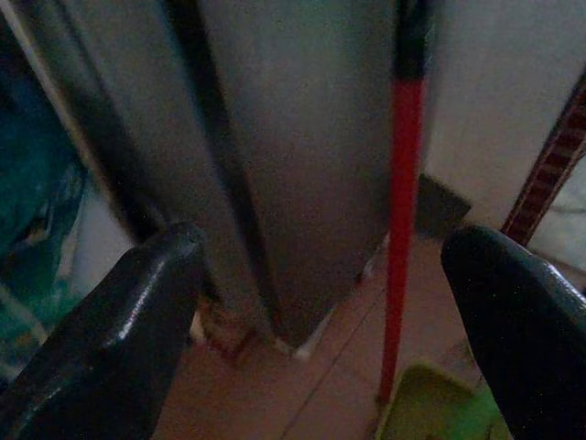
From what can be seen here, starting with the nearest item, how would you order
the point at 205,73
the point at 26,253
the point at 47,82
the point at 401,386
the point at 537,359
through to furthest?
the point at 537,359, the point at 205,73, the point at 47,82, the point at 26,253, the point at 401,386

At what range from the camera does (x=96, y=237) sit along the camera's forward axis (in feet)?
1.83

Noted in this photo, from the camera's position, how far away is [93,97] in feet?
1.80

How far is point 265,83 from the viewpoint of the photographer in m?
0.41

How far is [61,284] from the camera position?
0.50 m

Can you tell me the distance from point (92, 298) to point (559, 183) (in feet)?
3.46

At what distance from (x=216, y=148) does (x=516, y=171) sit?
32.20 inches

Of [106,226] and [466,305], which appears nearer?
[466,305]

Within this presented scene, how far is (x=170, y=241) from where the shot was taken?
8.3 cm

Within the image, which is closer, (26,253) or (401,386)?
(26,253)

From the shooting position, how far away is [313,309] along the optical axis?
2.639ft

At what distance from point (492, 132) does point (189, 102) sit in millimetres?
788

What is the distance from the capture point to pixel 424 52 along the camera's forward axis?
0.785 ft

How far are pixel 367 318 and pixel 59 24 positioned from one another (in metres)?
0.84

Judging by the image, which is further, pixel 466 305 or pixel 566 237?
pixel 566 237

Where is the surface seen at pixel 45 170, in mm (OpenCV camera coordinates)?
(-403, -82, 597)

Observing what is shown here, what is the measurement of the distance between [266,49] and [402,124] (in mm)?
190

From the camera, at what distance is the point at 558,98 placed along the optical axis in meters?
0.78

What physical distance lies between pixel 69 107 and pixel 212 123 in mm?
223

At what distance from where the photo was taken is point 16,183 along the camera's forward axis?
1.803ft

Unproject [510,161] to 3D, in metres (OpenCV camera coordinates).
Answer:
(0.537, -0.147, 0.927)

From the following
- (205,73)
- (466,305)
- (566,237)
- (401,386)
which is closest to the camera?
(466,305)

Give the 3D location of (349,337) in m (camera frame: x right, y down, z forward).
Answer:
(0.132, 0.290, 0.922)
